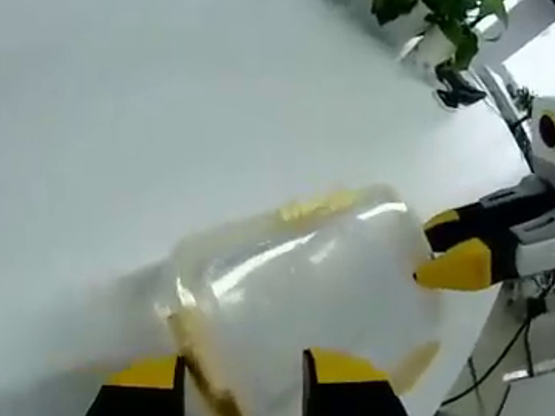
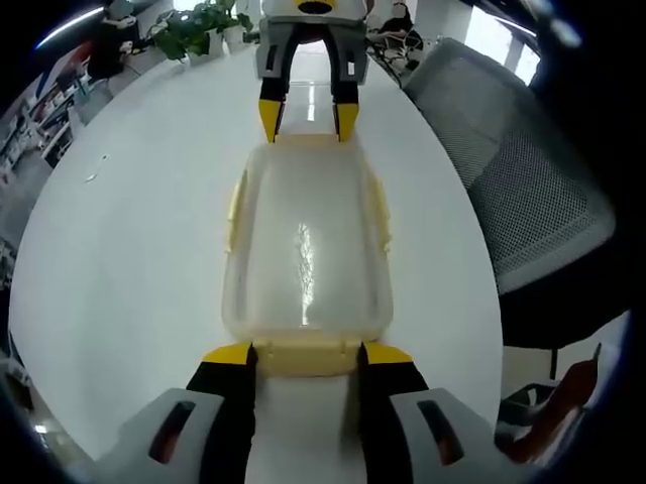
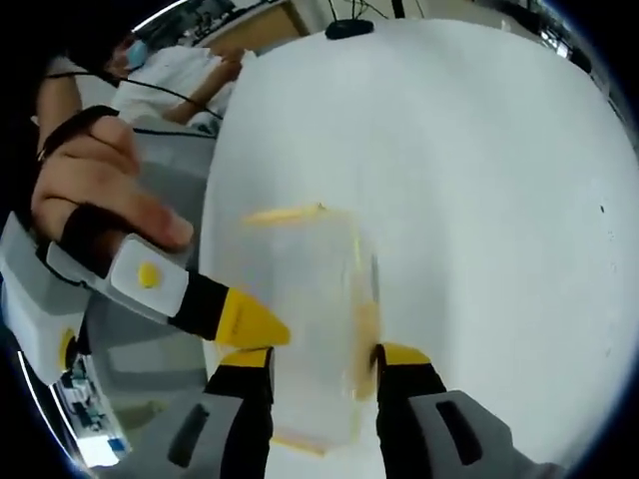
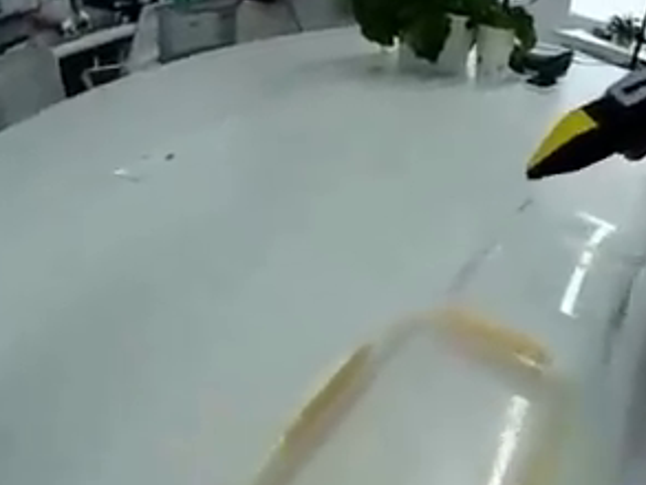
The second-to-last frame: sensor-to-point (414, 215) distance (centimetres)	17.8
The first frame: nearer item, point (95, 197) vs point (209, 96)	point (95, 197)
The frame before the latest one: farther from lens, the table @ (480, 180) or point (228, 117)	point (228, 117)
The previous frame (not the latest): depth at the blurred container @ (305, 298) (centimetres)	20.2
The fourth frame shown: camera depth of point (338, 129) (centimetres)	56.3
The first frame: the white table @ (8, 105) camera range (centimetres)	15.9
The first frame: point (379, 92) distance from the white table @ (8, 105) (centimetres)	46.1
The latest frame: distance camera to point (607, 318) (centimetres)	27.0
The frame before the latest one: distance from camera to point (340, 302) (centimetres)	18.9
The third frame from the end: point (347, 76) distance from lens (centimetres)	14.7
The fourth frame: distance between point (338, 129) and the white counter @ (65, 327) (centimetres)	38.6
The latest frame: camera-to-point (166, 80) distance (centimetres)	90.1
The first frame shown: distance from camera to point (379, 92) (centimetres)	45.6
